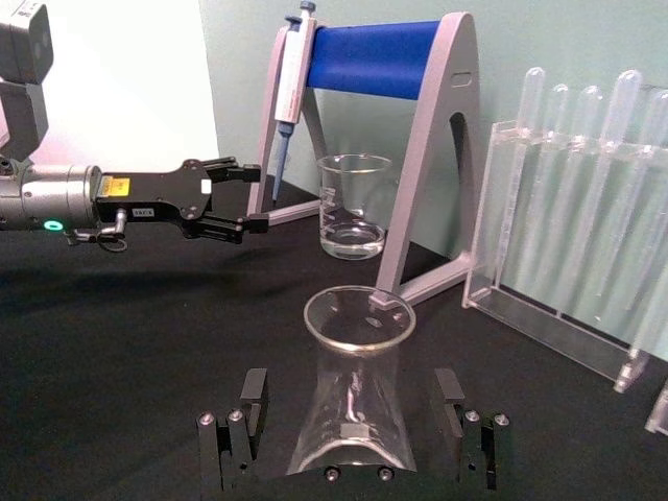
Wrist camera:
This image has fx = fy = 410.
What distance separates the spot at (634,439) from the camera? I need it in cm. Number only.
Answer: 28.1
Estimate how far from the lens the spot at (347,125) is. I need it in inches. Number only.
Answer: 24.6
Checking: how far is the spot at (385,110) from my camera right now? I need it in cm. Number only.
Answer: 55.2
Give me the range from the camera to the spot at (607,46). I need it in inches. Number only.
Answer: 13.0
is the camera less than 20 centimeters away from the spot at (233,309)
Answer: no
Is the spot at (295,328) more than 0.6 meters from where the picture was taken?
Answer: no
